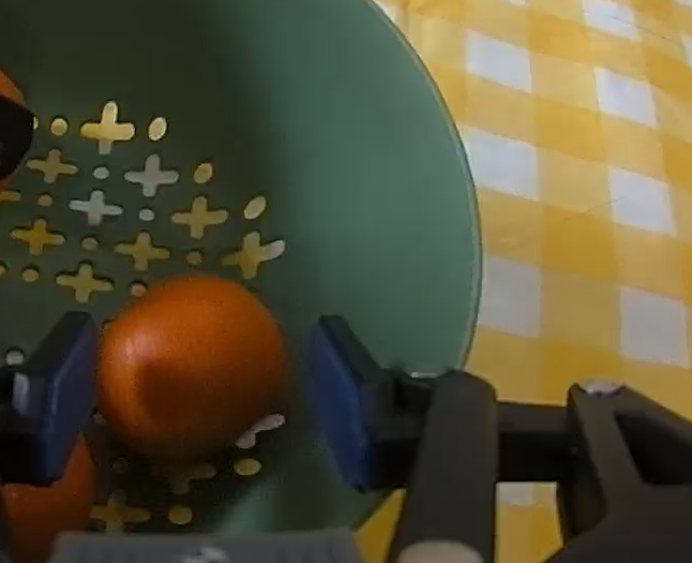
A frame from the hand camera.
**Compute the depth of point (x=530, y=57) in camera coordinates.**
Roughly 33.0cm.

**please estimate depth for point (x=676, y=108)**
About 34.3cm.

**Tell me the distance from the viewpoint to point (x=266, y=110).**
I'd say 22.5cm.

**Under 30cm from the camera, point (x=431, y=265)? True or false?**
True

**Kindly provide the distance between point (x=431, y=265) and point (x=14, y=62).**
It's about 14.4cm.

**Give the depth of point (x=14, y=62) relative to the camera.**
I'd estimate 22.5cm.

